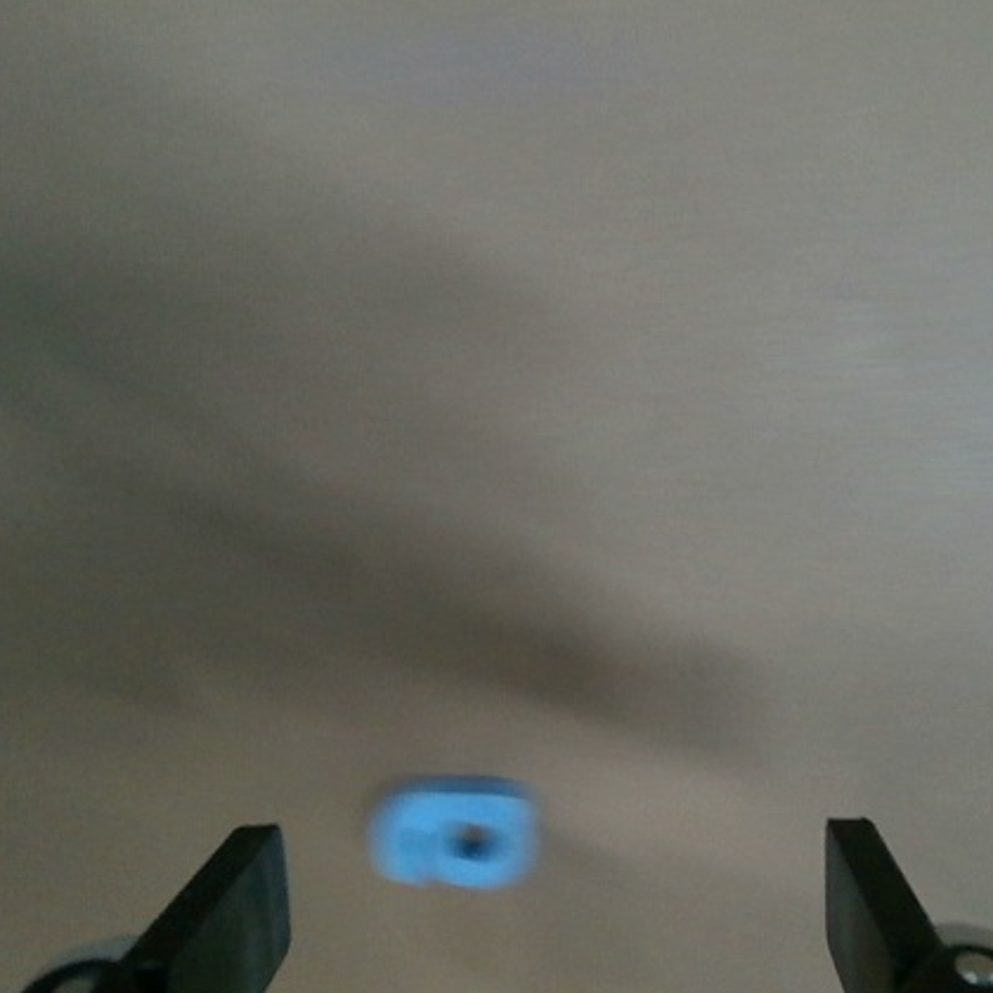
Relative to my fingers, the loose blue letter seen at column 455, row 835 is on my left.
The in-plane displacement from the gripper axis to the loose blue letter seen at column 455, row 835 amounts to 2.6cm to the left and 2.2cm down.
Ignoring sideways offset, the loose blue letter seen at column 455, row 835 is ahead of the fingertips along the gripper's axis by 4.2cm.
